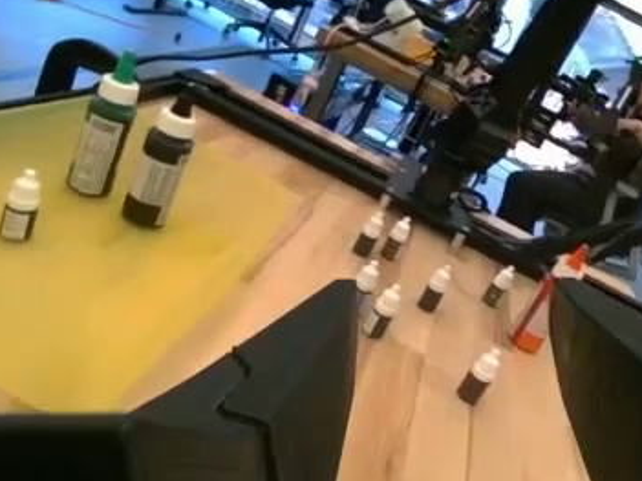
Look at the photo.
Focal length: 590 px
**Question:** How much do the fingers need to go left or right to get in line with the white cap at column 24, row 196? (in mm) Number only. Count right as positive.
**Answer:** -255

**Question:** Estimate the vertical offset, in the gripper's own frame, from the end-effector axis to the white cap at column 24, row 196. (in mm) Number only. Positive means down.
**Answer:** 68

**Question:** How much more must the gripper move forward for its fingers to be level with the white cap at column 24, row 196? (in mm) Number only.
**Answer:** 259

